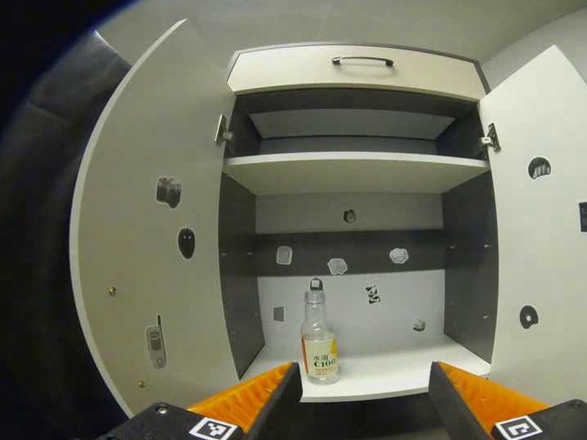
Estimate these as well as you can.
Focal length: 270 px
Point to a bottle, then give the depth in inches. (320, 337), 16.2 inches
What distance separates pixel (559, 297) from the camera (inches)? About 7.0 inches.
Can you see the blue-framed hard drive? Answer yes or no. No.
